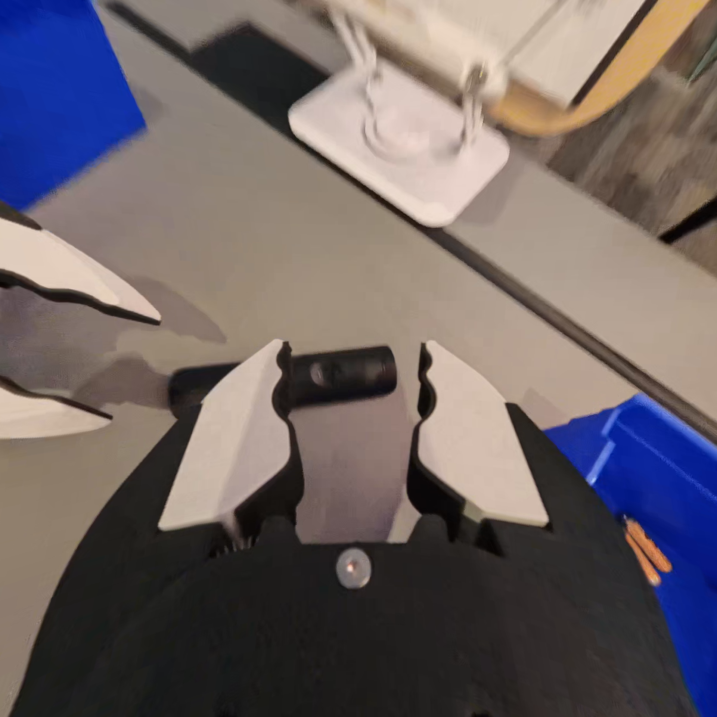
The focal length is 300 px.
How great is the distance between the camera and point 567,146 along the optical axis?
1421 millimetres

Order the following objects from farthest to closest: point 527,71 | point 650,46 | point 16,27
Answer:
point 16,27 → point 527,71 → point 650,46

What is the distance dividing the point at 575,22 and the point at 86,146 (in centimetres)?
39.9

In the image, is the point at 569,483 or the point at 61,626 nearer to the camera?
the point at 61,626

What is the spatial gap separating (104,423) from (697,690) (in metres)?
0.414

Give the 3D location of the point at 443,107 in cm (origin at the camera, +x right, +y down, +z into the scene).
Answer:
(10.3, -30.5, 36.6)

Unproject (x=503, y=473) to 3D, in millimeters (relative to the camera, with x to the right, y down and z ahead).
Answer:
(34, 27, 70)

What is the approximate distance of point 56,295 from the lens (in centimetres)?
13.3

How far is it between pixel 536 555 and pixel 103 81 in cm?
44.1

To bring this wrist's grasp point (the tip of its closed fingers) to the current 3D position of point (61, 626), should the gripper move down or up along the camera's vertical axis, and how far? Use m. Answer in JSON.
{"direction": "down", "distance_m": 0.048}

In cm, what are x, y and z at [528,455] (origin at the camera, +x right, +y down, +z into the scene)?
(4.2, 2.4, 7.5)

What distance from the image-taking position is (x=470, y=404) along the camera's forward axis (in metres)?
0.091

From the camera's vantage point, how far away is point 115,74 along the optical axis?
10.78 inches

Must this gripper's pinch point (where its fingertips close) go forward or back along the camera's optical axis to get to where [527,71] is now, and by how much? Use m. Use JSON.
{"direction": "forward", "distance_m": 0.032}

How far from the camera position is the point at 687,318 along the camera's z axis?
0.310m

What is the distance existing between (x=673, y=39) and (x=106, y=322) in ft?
1.337

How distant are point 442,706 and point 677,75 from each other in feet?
9.504

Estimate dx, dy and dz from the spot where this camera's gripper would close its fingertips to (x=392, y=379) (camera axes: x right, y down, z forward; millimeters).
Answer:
(29, 23, 99)

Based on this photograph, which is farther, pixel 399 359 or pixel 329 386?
pixel 399 359

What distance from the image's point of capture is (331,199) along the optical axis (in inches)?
12.56

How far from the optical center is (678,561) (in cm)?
23.7

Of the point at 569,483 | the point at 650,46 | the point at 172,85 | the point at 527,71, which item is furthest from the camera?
the point at 172,85

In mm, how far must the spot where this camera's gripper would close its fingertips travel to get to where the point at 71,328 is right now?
266

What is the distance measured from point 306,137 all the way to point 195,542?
39.7 centimetres

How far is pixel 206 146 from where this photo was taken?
1.070 feet

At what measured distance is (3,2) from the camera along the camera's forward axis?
199 mm
